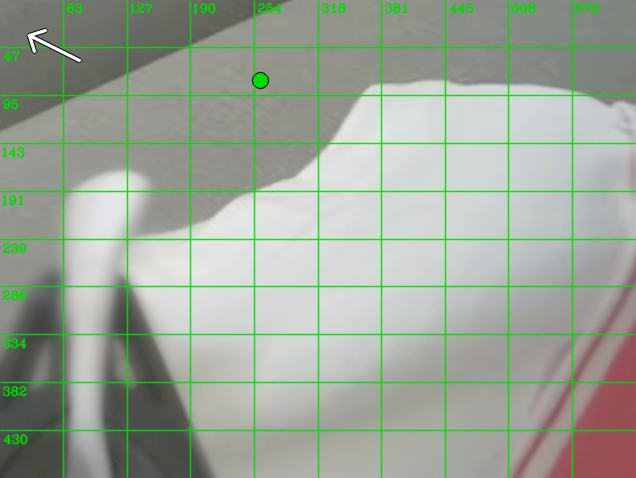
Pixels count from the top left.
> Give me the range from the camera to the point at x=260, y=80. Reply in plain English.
That's 33.6 centimeters.
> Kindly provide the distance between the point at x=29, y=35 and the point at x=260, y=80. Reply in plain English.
It's about 20.1 centimeters.
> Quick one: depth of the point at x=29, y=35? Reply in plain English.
It's roughly 44.7 centimeters from the lens.
